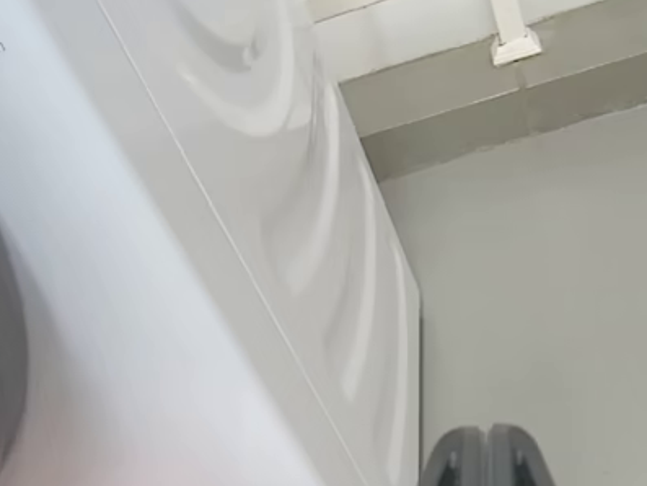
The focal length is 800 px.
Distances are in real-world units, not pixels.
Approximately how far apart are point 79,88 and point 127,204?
2.09 inches

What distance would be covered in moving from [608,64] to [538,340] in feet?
1.59

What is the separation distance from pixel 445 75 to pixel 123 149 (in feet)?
2.92

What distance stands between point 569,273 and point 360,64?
1.873ft

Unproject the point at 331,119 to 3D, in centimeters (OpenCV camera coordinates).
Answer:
(0.8, -10.5, 71.1)

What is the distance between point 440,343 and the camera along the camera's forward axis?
2.714 feet

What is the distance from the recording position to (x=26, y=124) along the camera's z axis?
0.36m

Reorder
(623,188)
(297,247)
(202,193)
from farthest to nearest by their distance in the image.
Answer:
(623,188), (297,247), (202,193)

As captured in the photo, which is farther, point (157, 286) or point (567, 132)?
point (567, 132)

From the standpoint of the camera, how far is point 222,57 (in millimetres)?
506

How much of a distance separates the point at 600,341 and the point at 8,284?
20.49 inches

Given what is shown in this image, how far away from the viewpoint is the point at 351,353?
577 millimetres

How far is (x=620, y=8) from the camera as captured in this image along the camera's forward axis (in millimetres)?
1182

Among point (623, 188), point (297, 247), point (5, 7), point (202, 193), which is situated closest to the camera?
point (5, 7)

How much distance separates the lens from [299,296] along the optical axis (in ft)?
1.69

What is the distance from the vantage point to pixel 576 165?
99.6 cm

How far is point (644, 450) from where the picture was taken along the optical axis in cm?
59.7

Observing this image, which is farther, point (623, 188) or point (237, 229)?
point (623, 188)

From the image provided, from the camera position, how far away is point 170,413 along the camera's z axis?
444 mm

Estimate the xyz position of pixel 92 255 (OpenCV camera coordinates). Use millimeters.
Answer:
(-106, 7, 394)

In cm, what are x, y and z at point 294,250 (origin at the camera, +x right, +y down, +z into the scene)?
(-1.9, 0.6, 53.1)

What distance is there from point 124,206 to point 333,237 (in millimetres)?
255

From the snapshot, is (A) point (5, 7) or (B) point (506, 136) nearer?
(A) point (5, 7)
